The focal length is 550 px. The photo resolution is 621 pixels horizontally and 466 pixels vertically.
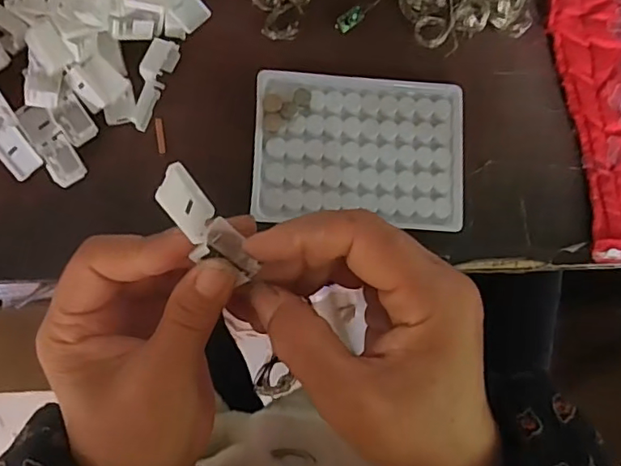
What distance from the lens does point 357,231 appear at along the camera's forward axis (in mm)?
198

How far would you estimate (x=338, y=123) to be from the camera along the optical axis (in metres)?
0.342

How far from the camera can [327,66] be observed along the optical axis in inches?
14.36

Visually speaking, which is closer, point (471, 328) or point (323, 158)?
point (471, 328)

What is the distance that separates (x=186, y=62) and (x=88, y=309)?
0.186m

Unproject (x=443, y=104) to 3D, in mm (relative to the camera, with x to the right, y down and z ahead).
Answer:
(85, -82, 351)

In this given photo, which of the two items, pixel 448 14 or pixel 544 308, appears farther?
pixel 544 308

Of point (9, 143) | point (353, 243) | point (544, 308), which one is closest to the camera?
point (353, 243)

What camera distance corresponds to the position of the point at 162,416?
0.217 metres

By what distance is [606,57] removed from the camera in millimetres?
372

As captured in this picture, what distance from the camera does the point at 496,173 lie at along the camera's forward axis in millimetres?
360

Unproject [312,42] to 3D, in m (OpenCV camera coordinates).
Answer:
(0.002, -0.125, 0.358)

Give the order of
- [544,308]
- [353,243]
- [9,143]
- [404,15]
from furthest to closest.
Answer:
[544,308]
[404,15]
[9,143]
[353,243]

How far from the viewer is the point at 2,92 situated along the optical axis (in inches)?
12.94

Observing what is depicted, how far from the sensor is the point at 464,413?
0.206 meters

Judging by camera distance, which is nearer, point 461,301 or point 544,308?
point 461,301

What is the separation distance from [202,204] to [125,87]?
0.148 m

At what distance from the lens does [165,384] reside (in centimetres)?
21.6

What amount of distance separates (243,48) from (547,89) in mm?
204

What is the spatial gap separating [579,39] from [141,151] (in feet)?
0.979

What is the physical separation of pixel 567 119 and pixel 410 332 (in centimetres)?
24.6

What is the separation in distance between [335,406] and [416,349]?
0.036 m

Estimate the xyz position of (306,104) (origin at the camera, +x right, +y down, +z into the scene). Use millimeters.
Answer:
(-3, -79, 338)
